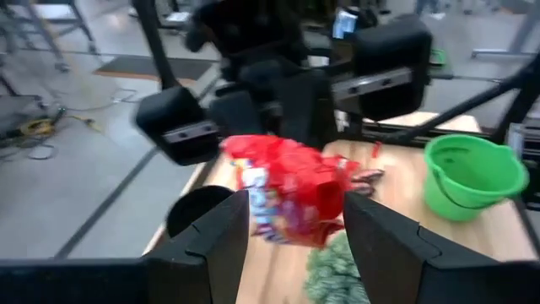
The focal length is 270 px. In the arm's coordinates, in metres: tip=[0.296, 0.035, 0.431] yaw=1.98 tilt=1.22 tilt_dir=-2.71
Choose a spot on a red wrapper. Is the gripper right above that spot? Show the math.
Red wrapper: pixel (295, 181)
Where the gripper would land: (297, 202)
Error right in the image ≈ 0.000 m
Error up in the image ≈ 0.007 m
Image right, in the arm's axes = (cos(yaw), sin(yaw)) = (cos(1.98), sin(1.98)) = (-0.398, 0.917)
Image up, in the arm's axes = (-sin(yaw), cos(yaw)) = (-0.917, -0.398)
Move = error right × image right + error up × image up = 0.000 × (-0.398, 0.917) + 0.007 × (-0.917, -0.398) = (-0.006, -0.003) m
Target = tip + move = (0.296, 0.035) + (-0.006, -0.003) = (0.290, 0.032) m
Distance to move = √((-0.006)² + (-0.003)²) = 0.007 m
Lined up (within 0.02 m)? 0.007 < 0.02, so yes
